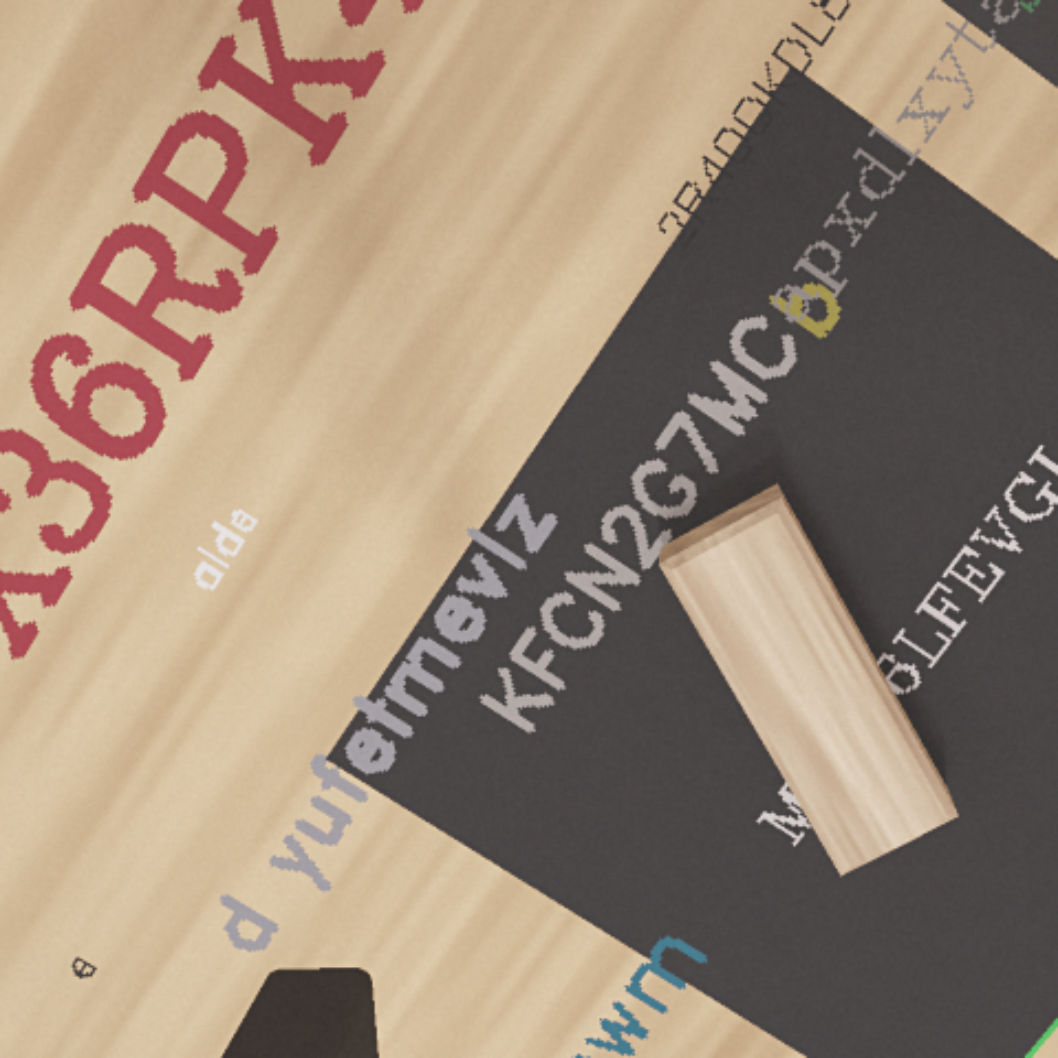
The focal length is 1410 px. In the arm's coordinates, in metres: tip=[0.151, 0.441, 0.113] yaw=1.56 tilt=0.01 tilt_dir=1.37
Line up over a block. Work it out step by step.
Block: at (807, 679)
Where the gripper would land: (794, 731)
Gap right in the image ≈ 0.002 m
Gap up in the image ≈ 0.007 m
Image right, in the arm's axes = (cos(yaw), sin(yaw)) = (cos(1.56), sin(1.56)) = (0.011, 1.000)
Image up, in the arm's axes = (-sin(yaw), cos(yaw)) = (-1.000, 0.011)
Move = gap right × image right + gap up × image up = 0.002 × (0.011, 1.000) + 0.007 × (-1.000, 0.011) = (-0.007, 0.002) m
Goal = tip + move = (0.151, 0.441) + (-0.007, 0.002) = (0.144, 0.443) m
Length of the move = √((-0.007)² + 0.002²) = 0.007 m
Lined up to begin with (within 0.02 m)? 0.007 < 0.02, so yes
